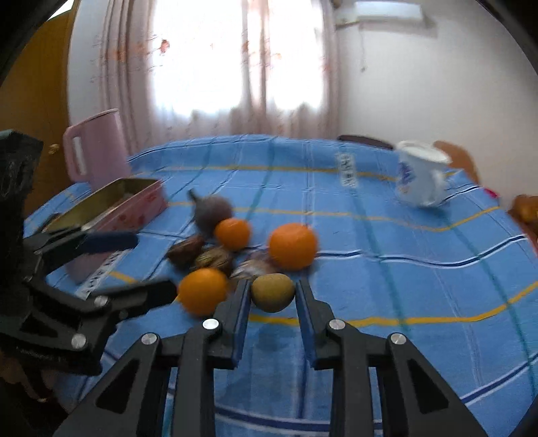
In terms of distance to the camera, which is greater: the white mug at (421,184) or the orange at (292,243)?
The white mug is further away.
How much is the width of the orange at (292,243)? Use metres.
Approximately 0.043 metres.
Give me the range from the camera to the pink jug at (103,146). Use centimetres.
Depth: 37.0 centimetres.
